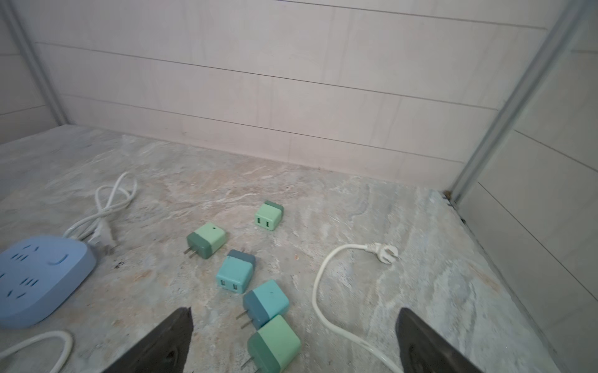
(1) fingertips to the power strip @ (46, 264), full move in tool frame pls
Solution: The hand-frame displacement from the fingertips to the power strip @ (46, 264) is 0.294 meters to the left, 0.093 meters down and 0.139 meters forward.
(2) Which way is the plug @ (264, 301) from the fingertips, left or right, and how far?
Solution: I'd say 0.026 meters to the left.
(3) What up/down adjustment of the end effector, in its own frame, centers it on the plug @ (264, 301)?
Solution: The gripper's vertical error to the plug @ (264, 301), expressed in its own frame, is 0.130 meters down.
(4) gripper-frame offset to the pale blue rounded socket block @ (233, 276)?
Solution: Go 0.070 meters to the left, 0.122 meters down and 0.147 meters forward.
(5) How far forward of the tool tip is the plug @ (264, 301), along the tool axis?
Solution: Around 0.116 meters to go.
